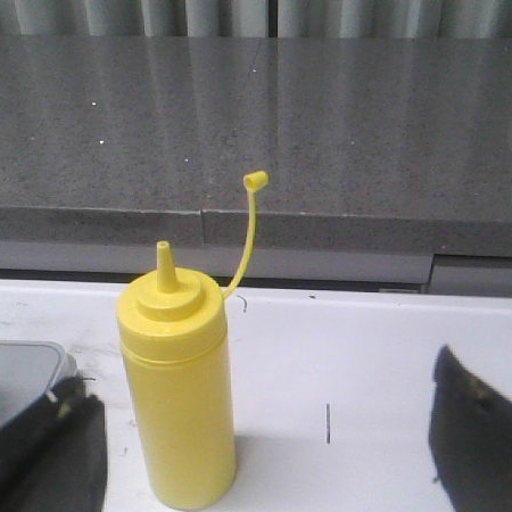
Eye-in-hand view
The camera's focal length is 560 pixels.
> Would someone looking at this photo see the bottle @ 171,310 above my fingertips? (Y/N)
Y
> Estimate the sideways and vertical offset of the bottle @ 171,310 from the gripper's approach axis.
left 0.047m, down 0.057m
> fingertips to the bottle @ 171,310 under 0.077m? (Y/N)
N
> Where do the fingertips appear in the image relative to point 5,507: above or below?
above
